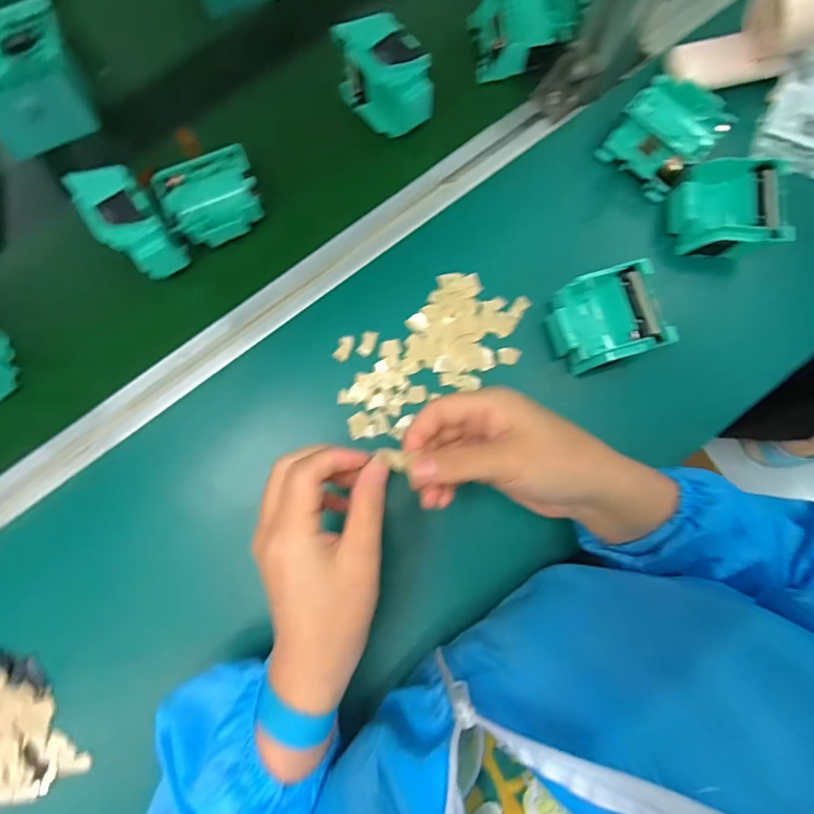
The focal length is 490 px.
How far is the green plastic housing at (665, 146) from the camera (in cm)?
41.9
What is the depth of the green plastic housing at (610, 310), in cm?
39.9
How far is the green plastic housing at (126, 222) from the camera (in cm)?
39.2
